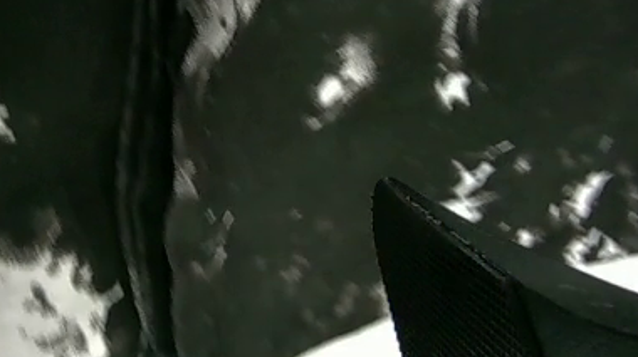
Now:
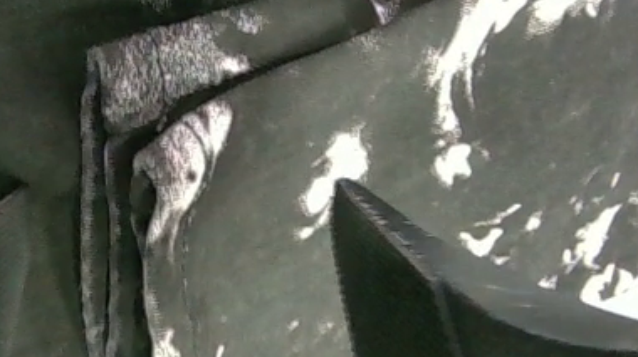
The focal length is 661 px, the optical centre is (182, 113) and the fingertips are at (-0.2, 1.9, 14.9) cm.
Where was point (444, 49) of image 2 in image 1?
out of view
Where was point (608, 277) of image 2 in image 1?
[594, 241]
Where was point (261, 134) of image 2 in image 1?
[283, 16]
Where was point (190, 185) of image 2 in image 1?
[222, 31]
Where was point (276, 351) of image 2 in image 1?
[276, 235]
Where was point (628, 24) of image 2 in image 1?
out of view
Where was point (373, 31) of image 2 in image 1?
out of view
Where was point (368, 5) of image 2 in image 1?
out of view
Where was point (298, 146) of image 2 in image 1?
[314, 37]
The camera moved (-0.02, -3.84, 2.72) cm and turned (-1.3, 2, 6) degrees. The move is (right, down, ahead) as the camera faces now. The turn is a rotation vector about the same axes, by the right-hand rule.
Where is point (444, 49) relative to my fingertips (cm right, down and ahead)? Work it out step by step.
Match in image 1: out of view, so can't triangulate
Depth by eye ≈ 18.9 cm
Right of the camera = (x − centre x) × depth / focal length = (444 − 182) × 18.9 / 661 = 7.5 cm
Down from the camera = (y − centre y) × depth / focal length = (49 − 113) × 18.9 / 661 = -1.8 cm
Offset = (right, down, depth) − fingertips = (7.5, -1.8, 18.9) − (-0.2, 1.9, 14.9) = (7.7, -3.7, 4.0) cm
Between the fingers? no
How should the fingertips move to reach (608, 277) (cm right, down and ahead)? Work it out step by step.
Match in image 1: (594, 241)
Lens distortion: small
With the camera's turn undone = (594, 241) rotated by (1.3, -2, -6) degrees = (571, 182)
Parallax in y = 182 − 277 = -95 px
Pixels from centre = 182 − 113 = 69 px
Depth = (focal length × move down − pixels from centre × move ahead) / parallax = (661 × (-3.84) − 69 × 2.72) / (-95) = (-2538.24 − 187.68) / (-95) = -2725.92 / (-95) = 28.7 cm
Right of the camera ≈ 18.8 cm
Down from the camera ≈ 7.2 cm
Offset = (right, down, depth) − fingertips = (18.8, 7.2, 28.7) − (-0.2, 1.9, 14.9) = (19.0, 5.3, 13.8) cm
Between the fingers? no
